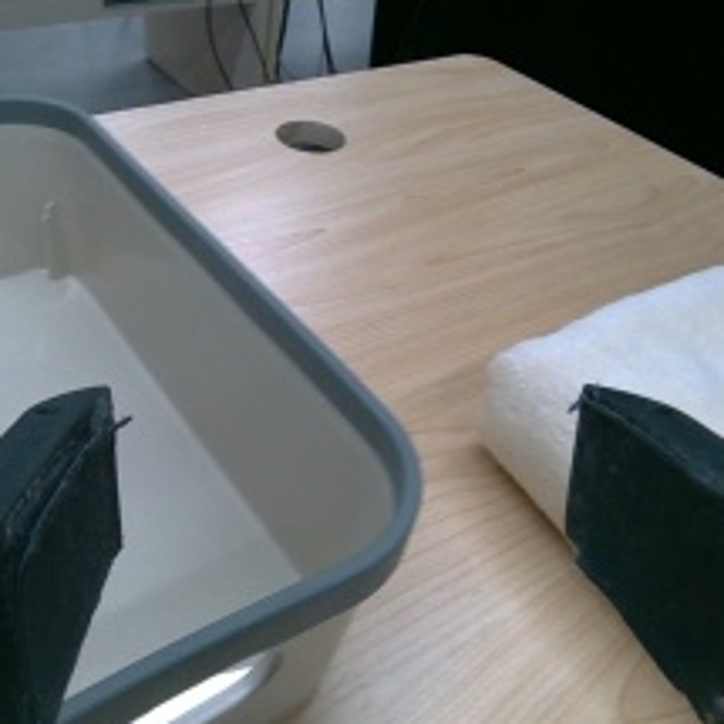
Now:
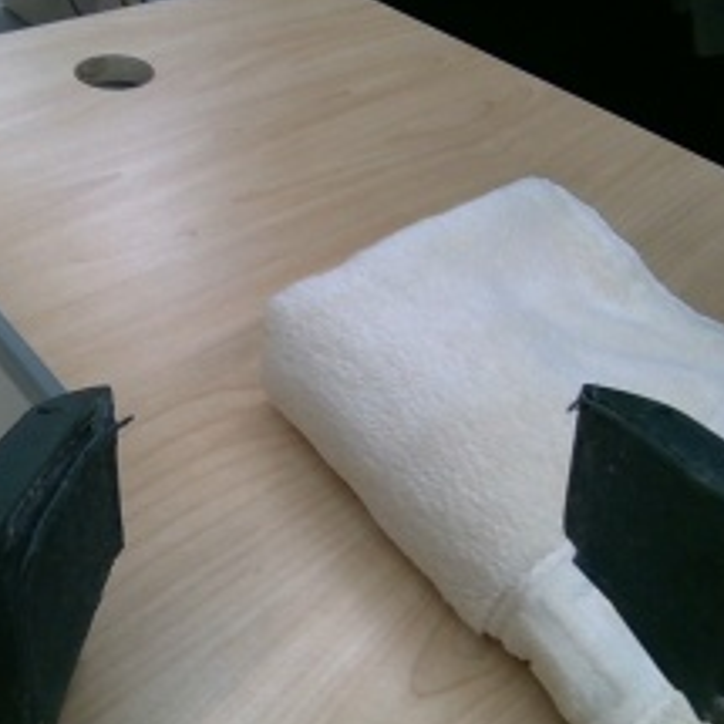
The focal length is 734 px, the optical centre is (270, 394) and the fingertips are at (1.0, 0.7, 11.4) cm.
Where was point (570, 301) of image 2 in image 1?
out of view
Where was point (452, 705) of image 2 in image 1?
out of view
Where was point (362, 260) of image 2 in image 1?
[580, 328]
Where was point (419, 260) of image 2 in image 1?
[632, 333]
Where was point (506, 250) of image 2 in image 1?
[707, 331]
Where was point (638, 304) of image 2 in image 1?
out of view
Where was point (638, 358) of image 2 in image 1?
out of view
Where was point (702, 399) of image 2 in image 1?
out of view
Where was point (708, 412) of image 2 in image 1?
out of view
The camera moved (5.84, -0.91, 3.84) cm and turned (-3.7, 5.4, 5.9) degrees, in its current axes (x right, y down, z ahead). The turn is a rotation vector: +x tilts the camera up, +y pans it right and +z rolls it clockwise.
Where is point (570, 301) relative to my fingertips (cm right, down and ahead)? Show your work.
Match in image 1: out of view, so can't triangulate
Depth by eye ≈ 27.4 cm
Right of the camera = (x - centre x) × depth / focal length = (570 - 270) × 27.4 / 734 = 11.2 cm
Down from the camera = (y - centre y) × depth / focal length = (301 - 394) × 27.4 / 734 = -3.5 cm
From the fingertips = (right, down, depth) - fingertips = (11.2, -3.5, 27.4) - (1.0, 0.7, 11.4) = (10.2, -4.2, 16.0) cm
Between the fingers? no
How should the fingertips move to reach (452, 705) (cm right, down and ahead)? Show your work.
Match in image 1: out of view, so can't triangulate
Depth by eye ≈ 21.1 cm
Right of the camera = (x - centre x) × depth / focal length = (452 - 270) × 21.1 / 734 = 5.2 cm
Down from the camera = (y - centre y) × depth / focal length = (705 - 394) × 21.1 / 734 = 8.9 cm
From the fingertips = (right, down, depth) - fingertips = (5.2, 8.9, 21.1) - (1.0, 0.7, 11.4) = (4.2, 8.2, 9.7) cm
Between the fingers? no
